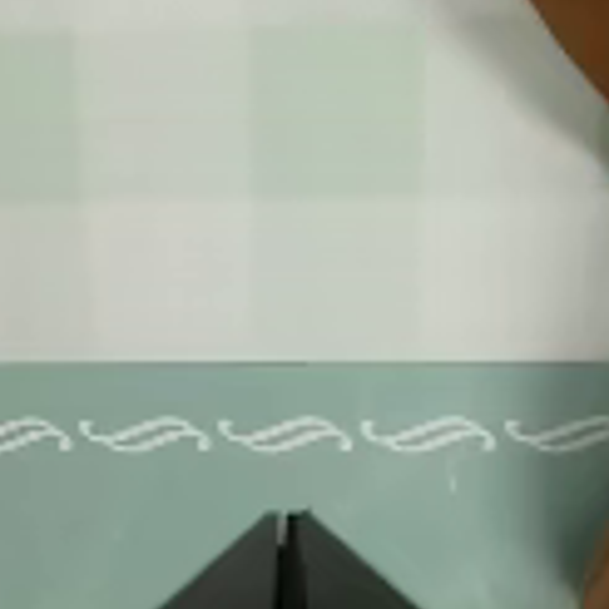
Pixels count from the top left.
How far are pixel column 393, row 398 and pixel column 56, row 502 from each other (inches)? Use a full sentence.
Measured in 3D, the distance from pixel column 393, row 398 to pixel column 56, row 502 is 3.7 inches.
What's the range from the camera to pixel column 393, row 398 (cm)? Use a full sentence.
From where the picture was taken, pixel column 393, row 398 is about 29.9 centimeters away.
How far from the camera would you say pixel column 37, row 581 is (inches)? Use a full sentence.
The estimated depth of pixel column 37, row 581 from the camera is 12.2 inches.
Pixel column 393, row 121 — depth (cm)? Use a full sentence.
In camera coordinates, pixel column 393, row 121 has a depth of 28.2 centimeters.
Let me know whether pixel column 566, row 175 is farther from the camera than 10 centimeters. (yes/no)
yes
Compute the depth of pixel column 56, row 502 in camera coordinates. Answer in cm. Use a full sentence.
The camera sees pixel column 56, row 502 at a depth of 30.5 centimeters.
